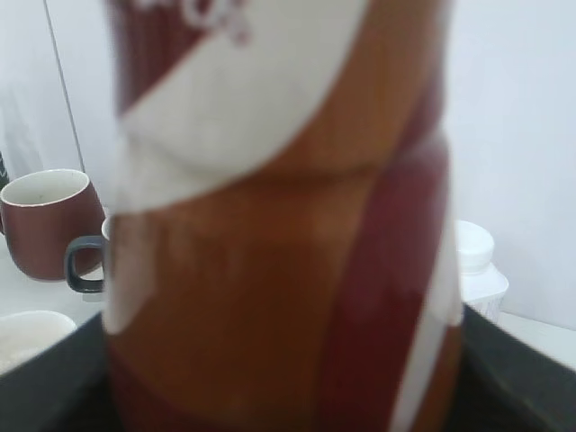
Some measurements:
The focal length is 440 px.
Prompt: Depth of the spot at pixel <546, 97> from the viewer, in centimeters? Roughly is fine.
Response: Roughly 35 cm from the viewpoint.

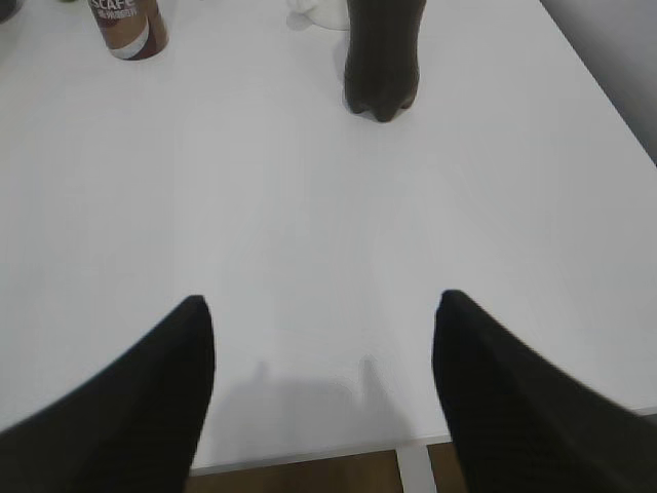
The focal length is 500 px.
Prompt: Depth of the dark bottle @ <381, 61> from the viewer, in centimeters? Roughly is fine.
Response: Roughly 36 cm from the viewpoint.

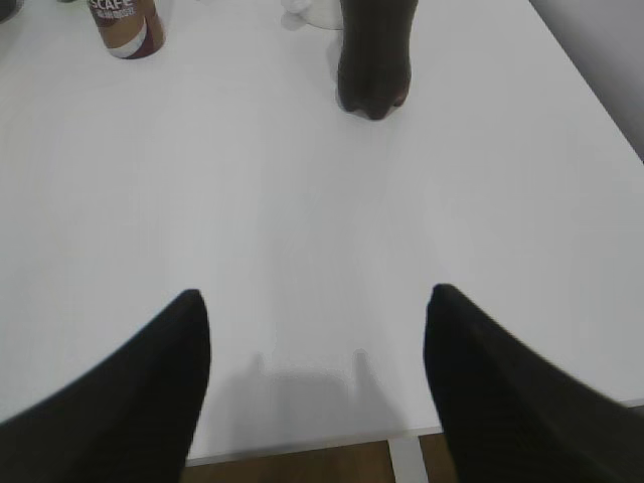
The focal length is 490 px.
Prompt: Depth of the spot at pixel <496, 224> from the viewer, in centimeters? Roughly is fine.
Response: Roughly 34 cm from the viewpoint.

